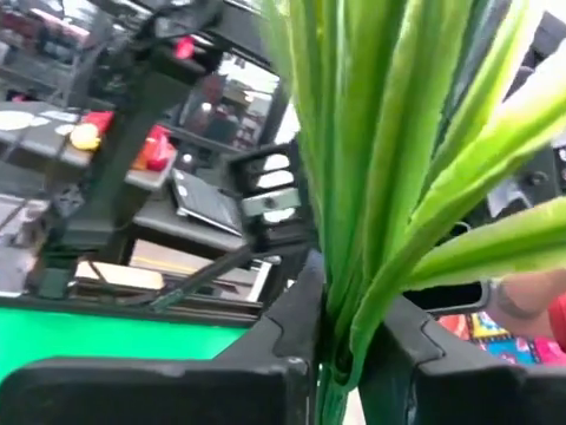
Q1. camera distance: the spot at pixel 4,244 less than the spot at pixel 289,207? Return JSON.
A1. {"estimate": false}

Q2. How far is the spot at pixel 73,237 away from the spot at pixel 2,334 (cm)? Return JSON.
A2. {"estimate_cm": 13.5}

Q3. From where this photo was taken, how far away is the spot at pixel 73,237 (cm)? Return JSON.
A3. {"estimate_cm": 51.1}

Q4. Which would the camera see as farther away: the spot at pixel 153,211 or the spot at pixel 2,334? Return JSON.
A4. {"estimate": "spot at pixel 153,211"}

